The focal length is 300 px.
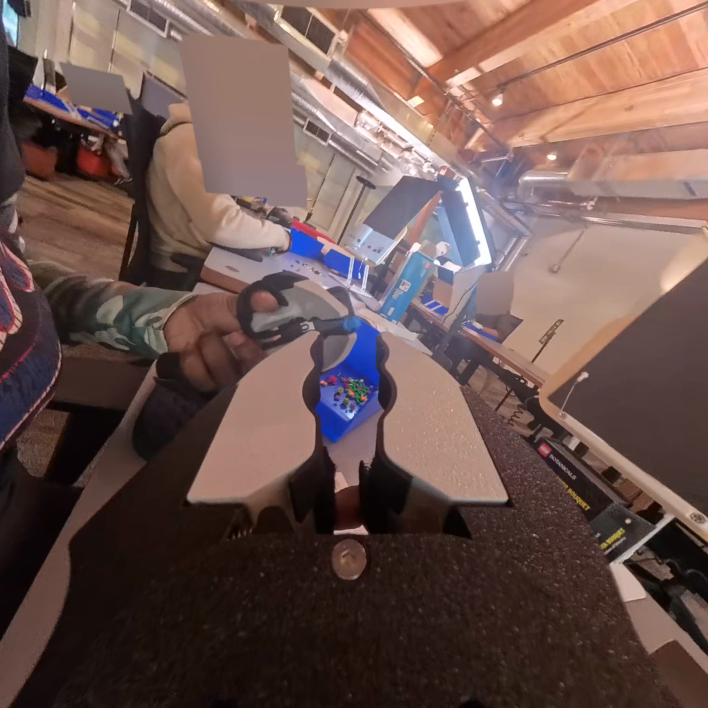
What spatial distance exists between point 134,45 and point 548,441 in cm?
677.0

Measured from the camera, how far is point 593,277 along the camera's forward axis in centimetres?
441.0

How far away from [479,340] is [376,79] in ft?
12.831

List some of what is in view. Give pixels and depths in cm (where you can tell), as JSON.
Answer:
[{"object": "slanted dark board", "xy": [632, 360], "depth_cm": 49.7}, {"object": "camouflage sleeve", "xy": [107, 310], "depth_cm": 25.2}, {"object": "dark lego box", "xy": [574, 486]}, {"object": "grey table", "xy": [344, 448], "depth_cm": 41.9}, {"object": "blue bin", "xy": [344, 417], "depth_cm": 38.6}]

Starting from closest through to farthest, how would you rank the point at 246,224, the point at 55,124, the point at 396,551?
the point at 396,551, the point at 246,224, the point at 55,124

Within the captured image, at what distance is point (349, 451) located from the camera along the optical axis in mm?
417

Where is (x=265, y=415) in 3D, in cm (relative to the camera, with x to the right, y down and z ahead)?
(-2.5, 1.7, 8.3)

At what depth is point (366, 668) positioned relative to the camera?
0.039m

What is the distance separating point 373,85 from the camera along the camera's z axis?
3909 mm

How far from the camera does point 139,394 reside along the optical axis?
1.074 ft

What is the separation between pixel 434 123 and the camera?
4.609m

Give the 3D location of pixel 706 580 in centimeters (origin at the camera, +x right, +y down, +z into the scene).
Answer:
(130.1, 83.5, 109.7)

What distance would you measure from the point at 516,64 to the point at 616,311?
3.282 meters

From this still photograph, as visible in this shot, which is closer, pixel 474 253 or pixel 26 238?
pixel 474 253

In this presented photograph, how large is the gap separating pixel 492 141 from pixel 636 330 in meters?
5.438

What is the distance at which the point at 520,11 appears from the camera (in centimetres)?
276.3

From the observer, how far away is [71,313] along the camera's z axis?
255mm

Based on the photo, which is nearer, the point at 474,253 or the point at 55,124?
the point at 474,253
